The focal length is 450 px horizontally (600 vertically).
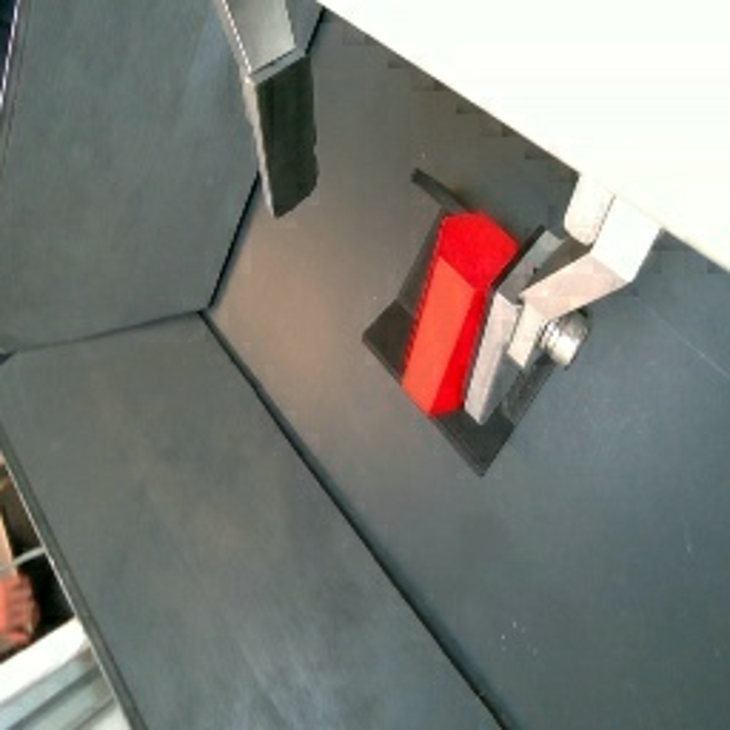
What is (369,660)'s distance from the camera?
0.361 meters

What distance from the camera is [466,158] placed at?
33.5 centimetres

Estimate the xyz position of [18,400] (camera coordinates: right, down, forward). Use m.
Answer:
(-0.343, 0.027, 0.446)

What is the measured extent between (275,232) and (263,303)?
0.177 feet

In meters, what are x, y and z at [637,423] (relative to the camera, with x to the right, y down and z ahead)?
(0.186, 0.029, 0.293)

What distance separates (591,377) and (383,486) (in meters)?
0.179

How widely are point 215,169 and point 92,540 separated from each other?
0.277 meters

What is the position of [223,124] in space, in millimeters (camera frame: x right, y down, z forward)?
(-121, -165, 403)

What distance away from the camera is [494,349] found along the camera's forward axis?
124 millimetres

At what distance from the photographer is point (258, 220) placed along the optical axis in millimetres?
438

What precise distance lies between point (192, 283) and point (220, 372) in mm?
76

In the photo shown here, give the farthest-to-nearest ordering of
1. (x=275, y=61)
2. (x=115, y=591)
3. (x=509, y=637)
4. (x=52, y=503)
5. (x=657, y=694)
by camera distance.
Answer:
(x=52, y=503) → (x=115, y=591) → (x=509, y=637) → (x=657, y=694) → (x=275, y=61)

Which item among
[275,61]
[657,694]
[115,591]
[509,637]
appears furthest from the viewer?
[115,591]

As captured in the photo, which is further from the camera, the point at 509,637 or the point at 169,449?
the point at 169,449

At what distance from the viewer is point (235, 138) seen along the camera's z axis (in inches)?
16.10

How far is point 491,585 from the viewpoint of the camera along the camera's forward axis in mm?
351

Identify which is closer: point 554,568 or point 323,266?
point 554,568

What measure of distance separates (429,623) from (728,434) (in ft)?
0.788

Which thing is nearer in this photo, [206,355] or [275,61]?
[275,61]

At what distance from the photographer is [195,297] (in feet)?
1.533

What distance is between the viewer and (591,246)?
96mm

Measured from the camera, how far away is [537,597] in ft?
1.096

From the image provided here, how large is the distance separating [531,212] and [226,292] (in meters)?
0.303
